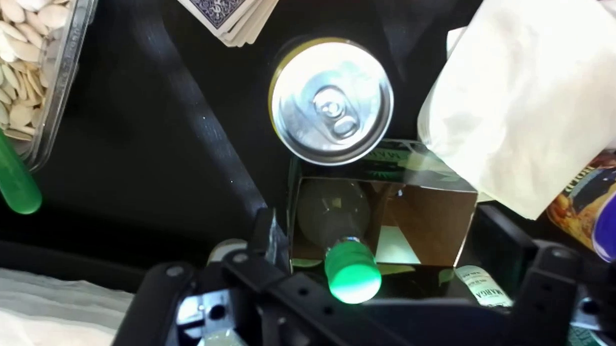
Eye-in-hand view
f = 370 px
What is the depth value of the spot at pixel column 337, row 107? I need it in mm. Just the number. 163
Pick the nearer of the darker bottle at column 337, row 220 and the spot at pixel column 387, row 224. darker bottle at column 337, row 220
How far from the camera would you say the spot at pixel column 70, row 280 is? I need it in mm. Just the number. 311
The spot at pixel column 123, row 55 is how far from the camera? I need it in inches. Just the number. 11
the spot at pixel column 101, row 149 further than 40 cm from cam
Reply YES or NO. NO
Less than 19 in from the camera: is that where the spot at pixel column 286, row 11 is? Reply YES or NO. YES
